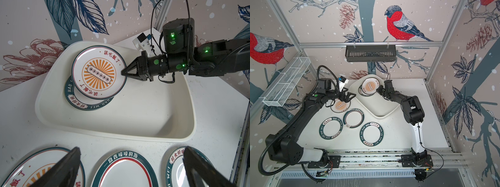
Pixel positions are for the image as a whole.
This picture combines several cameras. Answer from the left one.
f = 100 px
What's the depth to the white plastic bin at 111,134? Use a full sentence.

The camera depth at the white plastic bin at 111,134 is 10.4 inches.

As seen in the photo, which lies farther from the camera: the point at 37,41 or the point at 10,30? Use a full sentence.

Of the pair the point at 37,41 and the point at 10,30, the one farther out is the point at 37,41.

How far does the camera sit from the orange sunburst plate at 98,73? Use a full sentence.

The orange sunburst plate at 98,73 sits 15.1 inches from the camera.

